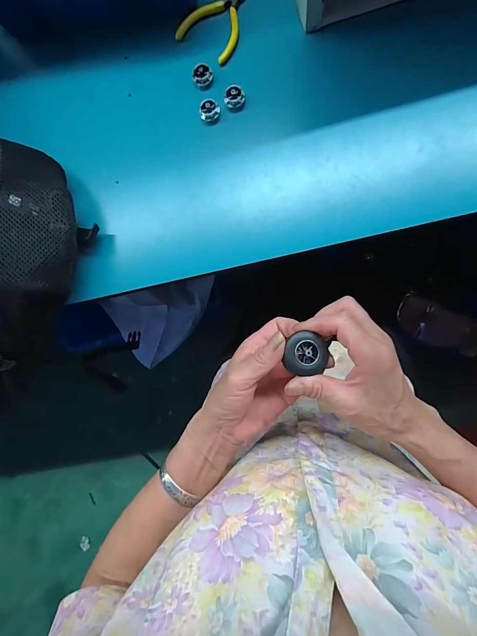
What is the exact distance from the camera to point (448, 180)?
35.0 cm

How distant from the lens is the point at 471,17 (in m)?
0.354

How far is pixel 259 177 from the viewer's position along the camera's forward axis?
0.386 meters

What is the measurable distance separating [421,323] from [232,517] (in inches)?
25.57

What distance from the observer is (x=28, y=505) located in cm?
114.1

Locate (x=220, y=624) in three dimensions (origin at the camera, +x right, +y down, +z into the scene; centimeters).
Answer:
(-1.0, 16.5, 16.5)

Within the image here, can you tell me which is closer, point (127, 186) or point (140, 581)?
point (140, 581)

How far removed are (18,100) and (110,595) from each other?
1.967 feet

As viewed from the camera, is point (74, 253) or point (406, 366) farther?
point (406, 366)

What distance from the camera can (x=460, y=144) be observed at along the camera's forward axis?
0.352 meters

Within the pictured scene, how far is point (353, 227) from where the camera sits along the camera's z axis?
1.184ft

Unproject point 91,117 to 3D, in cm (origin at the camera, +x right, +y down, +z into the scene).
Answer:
(-20.2, -27.4, 42.0)

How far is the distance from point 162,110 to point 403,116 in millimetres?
304

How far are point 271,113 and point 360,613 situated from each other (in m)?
0.469

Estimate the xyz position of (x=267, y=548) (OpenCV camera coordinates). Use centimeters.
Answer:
(1.8, 14.8, 19.7)

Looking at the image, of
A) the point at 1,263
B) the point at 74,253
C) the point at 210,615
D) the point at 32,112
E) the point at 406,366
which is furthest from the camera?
the point at 406,366

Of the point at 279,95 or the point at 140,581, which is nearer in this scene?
the point at 140,581

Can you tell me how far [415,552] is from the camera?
19.1 cm

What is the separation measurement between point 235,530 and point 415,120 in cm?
45.8

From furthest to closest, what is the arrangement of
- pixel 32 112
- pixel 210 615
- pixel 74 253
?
1. pixel 32 112
2. pixel 74 253
3. pixel 210 615

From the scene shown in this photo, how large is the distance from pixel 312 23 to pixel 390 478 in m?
0.508

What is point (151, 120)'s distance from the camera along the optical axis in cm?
41.2

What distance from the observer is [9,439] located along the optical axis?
3.486 feet
